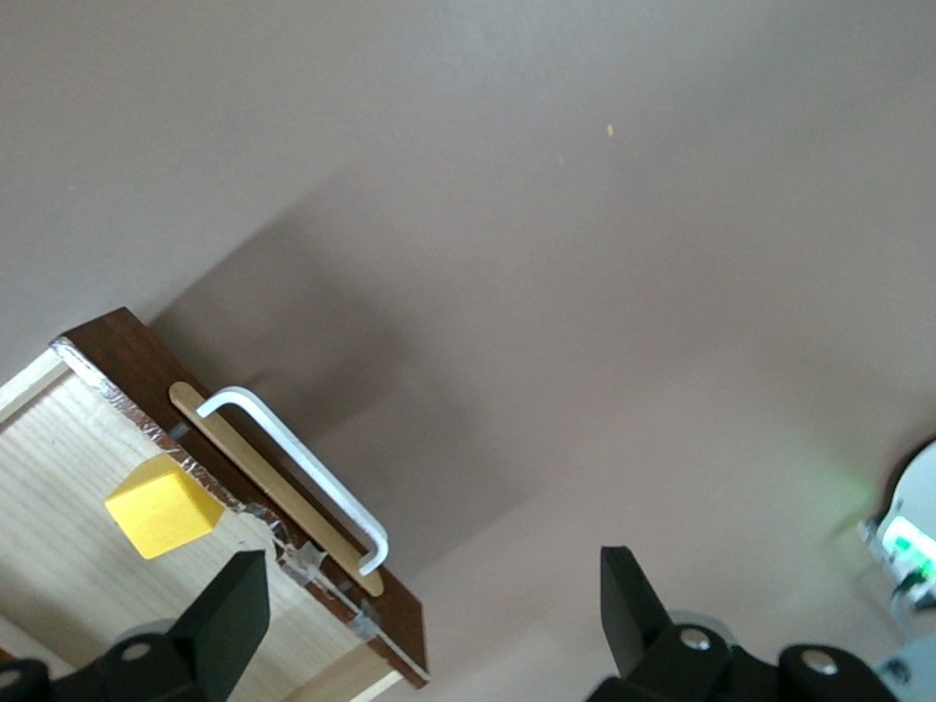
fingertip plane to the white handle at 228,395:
19.9 cm
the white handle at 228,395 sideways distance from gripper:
Left: 14.2 cm
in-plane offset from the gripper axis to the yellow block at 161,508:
Left: 18.3 cm, then down: 6.0 cm
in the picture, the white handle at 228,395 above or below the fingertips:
Above
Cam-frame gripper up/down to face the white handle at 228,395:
Up
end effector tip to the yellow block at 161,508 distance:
26.8 cm
